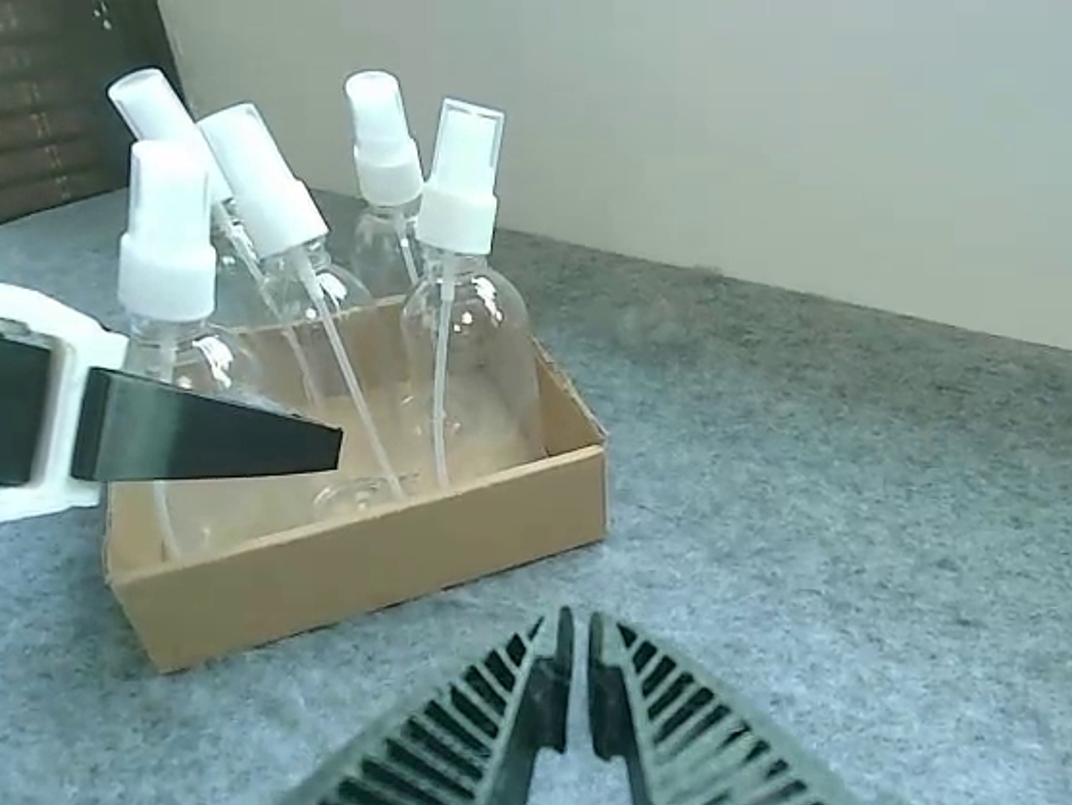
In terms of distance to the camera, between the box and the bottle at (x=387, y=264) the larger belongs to the bottle.
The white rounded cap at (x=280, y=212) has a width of 0.7 in.
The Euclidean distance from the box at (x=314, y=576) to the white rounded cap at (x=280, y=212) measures 4.4 in.
